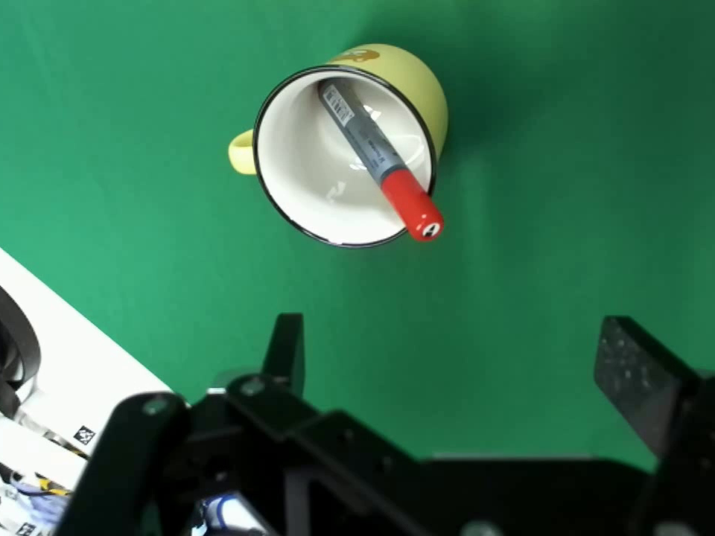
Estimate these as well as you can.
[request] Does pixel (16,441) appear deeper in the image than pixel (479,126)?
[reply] yes
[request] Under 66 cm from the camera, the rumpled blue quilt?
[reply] I'd need a view that shows the rumpled blue quilt, and this one doesn't.
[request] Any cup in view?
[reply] yes
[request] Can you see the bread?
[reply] no
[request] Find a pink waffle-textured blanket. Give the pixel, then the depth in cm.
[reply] No pink waffle-textured blanket in view, so I can't say.
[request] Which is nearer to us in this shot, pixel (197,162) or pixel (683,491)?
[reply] pixel (683,491)
